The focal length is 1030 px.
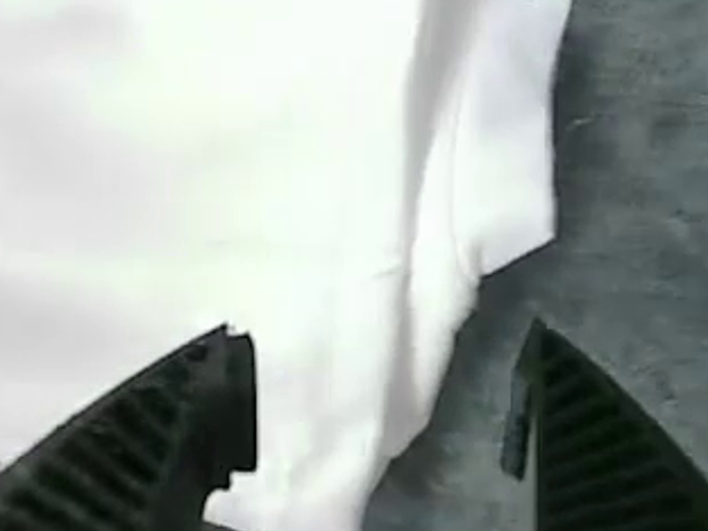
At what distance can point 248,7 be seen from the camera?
0.695 feet

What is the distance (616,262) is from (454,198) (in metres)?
0.036

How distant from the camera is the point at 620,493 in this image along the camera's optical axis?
104mm

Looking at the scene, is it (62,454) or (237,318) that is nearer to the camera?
(62,454)

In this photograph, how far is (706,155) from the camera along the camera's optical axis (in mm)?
204

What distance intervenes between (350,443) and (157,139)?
0.246 ft

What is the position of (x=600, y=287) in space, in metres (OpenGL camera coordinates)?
(0.049, -0.004, -0.207)

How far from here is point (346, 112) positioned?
20.5cm

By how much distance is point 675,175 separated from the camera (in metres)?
0.205

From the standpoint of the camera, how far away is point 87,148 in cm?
21.9

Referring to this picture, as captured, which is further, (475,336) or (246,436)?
(475,336)

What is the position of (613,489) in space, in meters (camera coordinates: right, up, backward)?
(0.026, -0.022, -0.105)

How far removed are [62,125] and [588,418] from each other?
5.68 inches

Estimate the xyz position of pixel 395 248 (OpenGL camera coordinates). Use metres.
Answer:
(0.008, 0.003, -0.200)

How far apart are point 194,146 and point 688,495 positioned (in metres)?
0.138

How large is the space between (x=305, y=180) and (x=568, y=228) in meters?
0.054

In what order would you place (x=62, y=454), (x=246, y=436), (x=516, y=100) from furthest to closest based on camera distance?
(x=516, y=100) → (x=246, y=436) → (x=62, y=454)

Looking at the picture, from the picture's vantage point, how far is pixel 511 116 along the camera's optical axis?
0.198m

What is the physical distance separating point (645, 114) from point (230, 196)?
0.085 meters

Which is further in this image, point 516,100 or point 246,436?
point 516,100

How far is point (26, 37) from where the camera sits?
220 mm

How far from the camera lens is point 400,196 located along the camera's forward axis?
20.2cm

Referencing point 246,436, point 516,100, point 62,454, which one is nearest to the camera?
point 62,454
